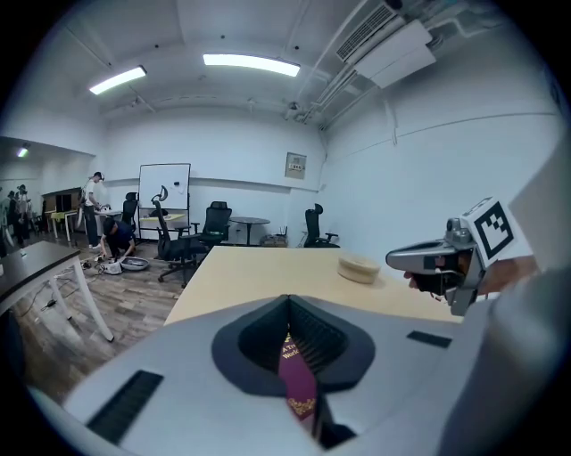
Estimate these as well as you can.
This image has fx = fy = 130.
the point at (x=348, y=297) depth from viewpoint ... 1.5 ft
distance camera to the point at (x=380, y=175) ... 5.0 ft
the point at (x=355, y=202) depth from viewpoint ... 6.5 ft
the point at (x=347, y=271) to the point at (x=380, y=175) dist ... 5.3 ft
